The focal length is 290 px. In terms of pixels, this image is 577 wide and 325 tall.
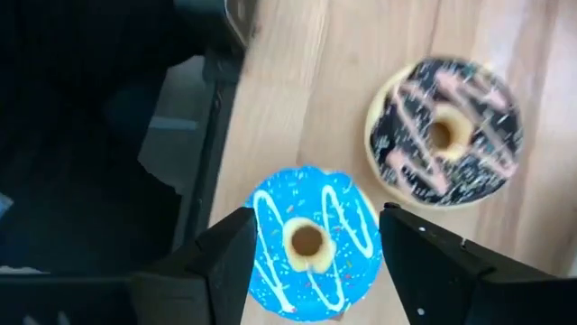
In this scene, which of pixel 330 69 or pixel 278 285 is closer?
pixel 278 285

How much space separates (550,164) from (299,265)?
163 mm

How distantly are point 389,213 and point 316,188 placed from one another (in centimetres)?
6.2

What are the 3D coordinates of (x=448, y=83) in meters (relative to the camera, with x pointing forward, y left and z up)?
(0.148, -0.081, 0.041)

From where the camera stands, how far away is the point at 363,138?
0.177m

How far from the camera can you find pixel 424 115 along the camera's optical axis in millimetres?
150

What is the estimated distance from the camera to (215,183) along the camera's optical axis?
7.07 inches

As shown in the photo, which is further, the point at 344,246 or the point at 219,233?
the point at 344,246

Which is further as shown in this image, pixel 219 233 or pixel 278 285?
pixel 278 285

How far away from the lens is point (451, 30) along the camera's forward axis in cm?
17.7

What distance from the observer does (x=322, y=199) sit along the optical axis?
0.151 m

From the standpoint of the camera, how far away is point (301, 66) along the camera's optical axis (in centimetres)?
17.9

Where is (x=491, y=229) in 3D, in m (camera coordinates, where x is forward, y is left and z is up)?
(0.175, -0.122, -0.040)

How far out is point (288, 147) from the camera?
178 millimetres

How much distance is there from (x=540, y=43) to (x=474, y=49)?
4.0 centimetres

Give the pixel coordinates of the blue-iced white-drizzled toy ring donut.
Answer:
(314,243)

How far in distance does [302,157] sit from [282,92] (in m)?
0.042

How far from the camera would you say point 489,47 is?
17.7 cm
